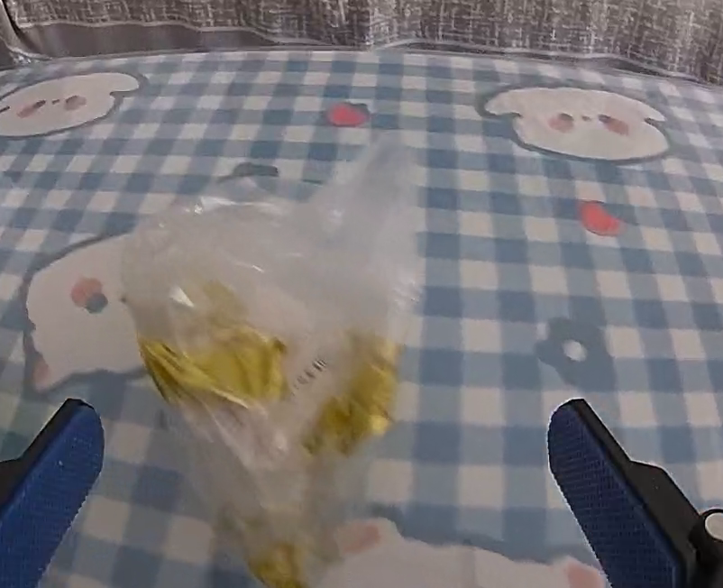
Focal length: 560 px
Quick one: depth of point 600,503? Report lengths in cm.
8.9
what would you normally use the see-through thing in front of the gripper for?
it's a plastic bag, normally used for holding or carrying things.
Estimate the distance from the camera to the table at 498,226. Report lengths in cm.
24.0
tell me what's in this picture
a crumpled clear plastic bag with shiny gold pieces in it sits on a blue and white checked cloth printed with cartoon animals, with two blue gripper fingers at the bottom edges and grey fabric behind.
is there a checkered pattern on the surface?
yes, there is
